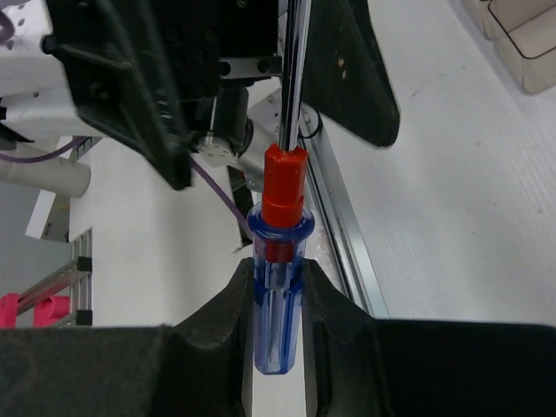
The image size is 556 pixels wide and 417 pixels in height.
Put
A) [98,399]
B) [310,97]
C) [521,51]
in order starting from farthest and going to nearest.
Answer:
[521,51] > [310,97] > [98,399]

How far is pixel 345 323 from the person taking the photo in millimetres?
77

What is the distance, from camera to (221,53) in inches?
6.21

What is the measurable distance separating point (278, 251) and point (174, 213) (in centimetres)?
50.7

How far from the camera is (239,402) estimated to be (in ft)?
0.217

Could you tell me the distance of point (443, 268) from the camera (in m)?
0.337

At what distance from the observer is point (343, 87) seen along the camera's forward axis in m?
0.141

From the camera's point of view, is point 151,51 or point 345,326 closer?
point 345,326

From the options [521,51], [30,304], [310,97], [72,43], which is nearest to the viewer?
[72,43]

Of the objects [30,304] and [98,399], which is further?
[30,304]

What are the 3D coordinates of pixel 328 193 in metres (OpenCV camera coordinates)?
(0.063, -0.018, 0.436)

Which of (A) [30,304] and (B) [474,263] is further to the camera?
(A) [30,304]

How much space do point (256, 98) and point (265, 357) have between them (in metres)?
0.453

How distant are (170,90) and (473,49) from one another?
382 mm

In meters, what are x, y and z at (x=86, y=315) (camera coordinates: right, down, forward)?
(-0.371, 0.207, 0.672)

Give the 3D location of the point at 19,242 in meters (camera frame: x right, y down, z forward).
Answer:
(-0.759, 0.100, 1.020)

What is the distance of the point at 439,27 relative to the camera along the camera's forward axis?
1.319 ft

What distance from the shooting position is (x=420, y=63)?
15.93 inches

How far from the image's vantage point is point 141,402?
31mm

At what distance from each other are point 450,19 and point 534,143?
7.05 inches

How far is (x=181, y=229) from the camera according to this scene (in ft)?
1.895

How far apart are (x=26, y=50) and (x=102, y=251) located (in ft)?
1.692

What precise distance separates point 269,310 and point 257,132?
0.312 metres
